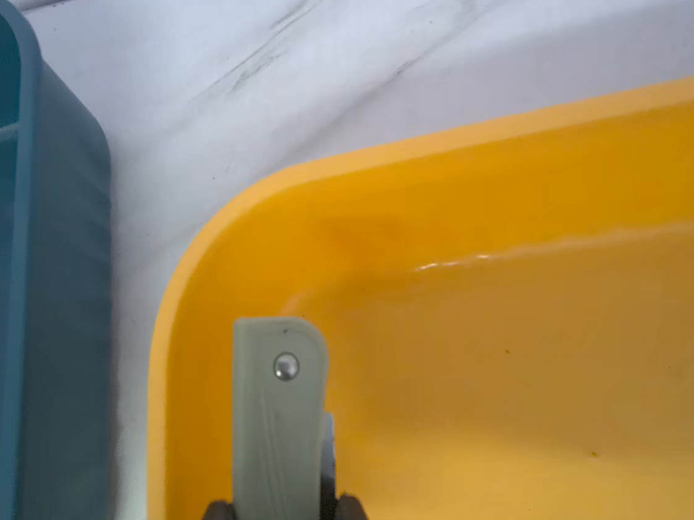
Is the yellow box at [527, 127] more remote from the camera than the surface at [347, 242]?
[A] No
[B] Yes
[A]
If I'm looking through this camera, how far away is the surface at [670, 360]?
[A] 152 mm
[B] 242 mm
[A]
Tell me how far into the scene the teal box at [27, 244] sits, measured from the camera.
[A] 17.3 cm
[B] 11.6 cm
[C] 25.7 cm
[B]
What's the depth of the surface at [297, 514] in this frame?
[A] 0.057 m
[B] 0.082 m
[B]
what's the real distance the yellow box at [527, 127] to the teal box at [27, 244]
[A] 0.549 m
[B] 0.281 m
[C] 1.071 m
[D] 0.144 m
[D]
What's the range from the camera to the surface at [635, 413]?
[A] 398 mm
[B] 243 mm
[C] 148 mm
[C]
